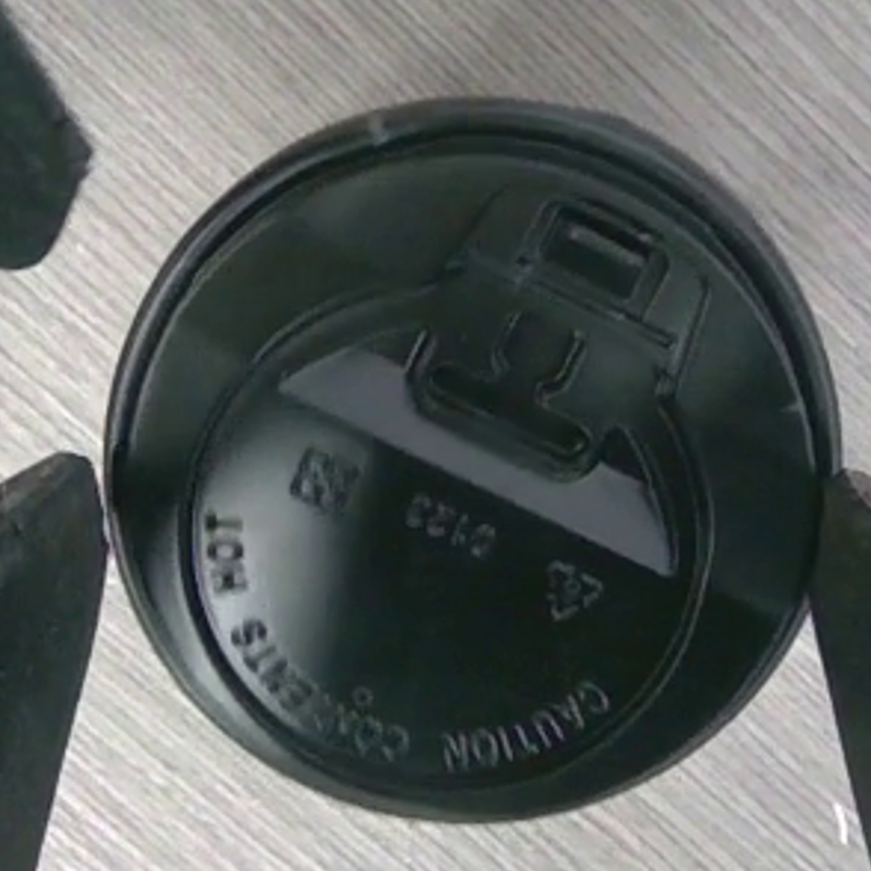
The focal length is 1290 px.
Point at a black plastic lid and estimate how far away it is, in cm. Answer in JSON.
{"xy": [478, 448], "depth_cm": 14.4}
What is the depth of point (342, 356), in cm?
14.3
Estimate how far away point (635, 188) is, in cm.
14.4
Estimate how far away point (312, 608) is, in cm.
14.7
